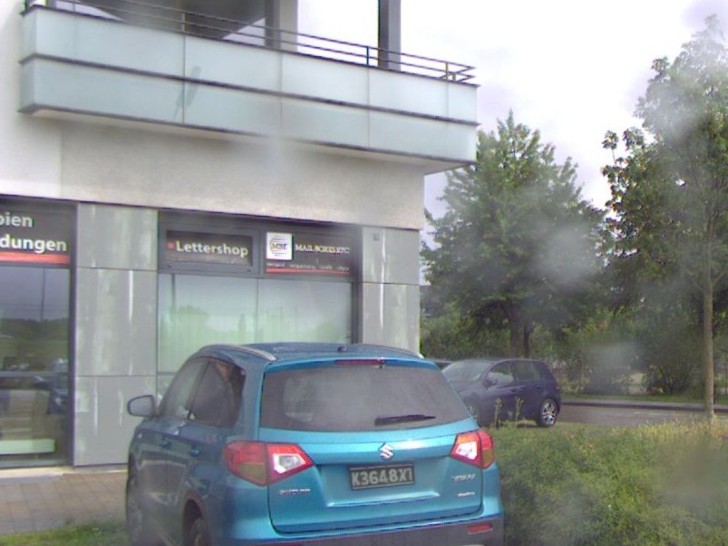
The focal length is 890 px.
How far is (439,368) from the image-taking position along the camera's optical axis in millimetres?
5005

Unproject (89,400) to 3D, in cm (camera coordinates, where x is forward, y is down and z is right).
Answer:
(1113, 148, -325)

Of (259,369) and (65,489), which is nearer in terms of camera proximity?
(259,369)

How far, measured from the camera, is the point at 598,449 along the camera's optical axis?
259 inches

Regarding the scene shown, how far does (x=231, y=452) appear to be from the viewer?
478 cm

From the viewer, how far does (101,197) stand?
37.3 ft

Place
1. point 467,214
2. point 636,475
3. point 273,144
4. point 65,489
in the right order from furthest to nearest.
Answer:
1. point 467,214
2. point 273,144
3. point 65,489
4. point 636,475

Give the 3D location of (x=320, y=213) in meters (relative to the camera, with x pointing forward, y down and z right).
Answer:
(12.56, -0.78, -0.57)

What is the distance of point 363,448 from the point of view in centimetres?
480

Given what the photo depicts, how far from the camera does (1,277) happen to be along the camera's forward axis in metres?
11.1

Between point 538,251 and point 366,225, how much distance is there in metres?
21.8

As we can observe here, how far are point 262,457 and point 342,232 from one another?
8204 mm

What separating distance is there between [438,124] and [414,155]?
572 millimetres

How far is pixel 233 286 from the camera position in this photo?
1240 centimetres

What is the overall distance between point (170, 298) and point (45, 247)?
5.37 ft

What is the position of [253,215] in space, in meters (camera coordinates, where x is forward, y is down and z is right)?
(12.25, -0.73, -1.43)

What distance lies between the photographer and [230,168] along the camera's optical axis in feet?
39.4

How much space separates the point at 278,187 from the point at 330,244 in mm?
1070

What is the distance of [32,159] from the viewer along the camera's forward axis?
36.4 feet

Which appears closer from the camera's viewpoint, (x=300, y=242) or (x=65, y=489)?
(x=65, y=489)

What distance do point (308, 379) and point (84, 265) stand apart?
7.12 meters

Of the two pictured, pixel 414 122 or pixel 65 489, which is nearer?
pixel 65 489

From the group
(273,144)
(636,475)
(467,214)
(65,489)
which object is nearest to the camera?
(636,475)
